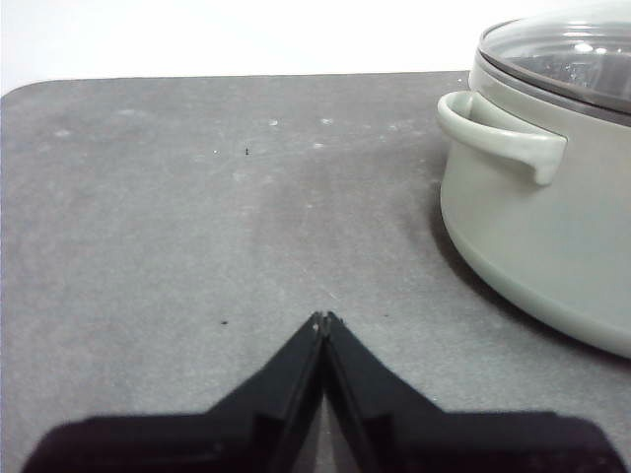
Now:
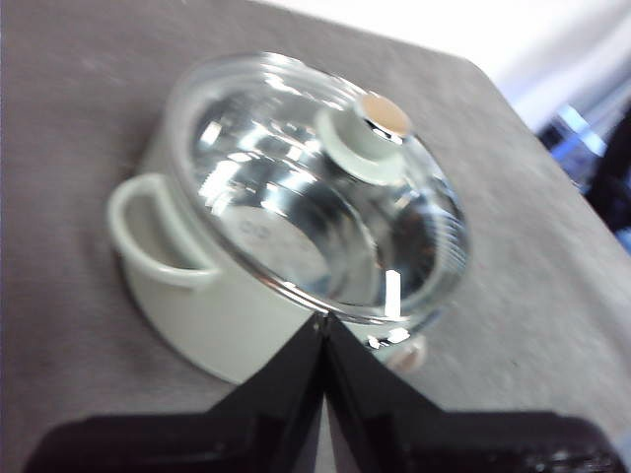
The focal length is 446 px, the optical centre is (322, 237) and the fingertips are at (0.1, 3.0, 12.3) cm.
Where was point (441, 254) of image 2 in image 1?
out of view
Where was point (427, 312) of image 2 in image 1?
out of view
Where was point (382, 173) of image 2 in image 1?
out of view
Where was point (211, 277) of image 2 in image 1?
[557, 146]
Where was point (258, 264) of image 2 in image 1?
[618, 103]
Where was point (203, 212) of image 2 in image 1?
[534, 79]
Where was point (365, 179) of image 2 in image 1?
out of view
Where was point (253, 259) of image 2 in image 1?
[609, 100]
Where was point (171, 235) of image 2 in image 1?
[499, 120]
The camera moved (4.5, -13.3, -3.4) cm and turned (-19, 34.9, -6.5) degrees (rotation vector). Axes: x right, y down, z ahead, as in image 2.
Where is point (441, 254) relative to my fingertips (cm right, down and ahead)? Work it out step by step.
Same point in image 1: out of view, so can't triangulate
Depth ~ 34.7 cm
Right of the camera = (x - centre x) * depth / focal length = (441 - 322) * 34.7 / 446 = 9.3 cm
Down from the camera = (y - centre y) * depth / focal length = (254 - 237) * 34.7 / 446 = 1.3 cm
From the fingertips = (right, down, depth) - fingertips = (9.3, 1.3, 34.7) - (0.1, 3.0, 12.3) = (9.2, -1.7, 22.4) cm
If I closed now, would that point be between the fingertips? no
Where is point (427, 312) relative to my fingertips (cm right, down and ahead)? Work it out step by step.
Same point in image 1: out of view, so can't triangulate
Depth ~ 28.5 cm
Right of the camera = (x - centre x) * depth / focal length = (427 - 322) * 28.5 / 446 = 6.7 cm
Down from the camera = (y - centre y) * depth / focal length = (312 - 237) * 28.5 / 446 = 4.8 cm
From the fingertips = (right, down, depth) - fingertips = (6.7, 4.8, 28.5) - (0.1, 3.0, 12.3) = (6.6, 1.8, 16.2) cm
If I closed now, would that point be between the fingertips? no
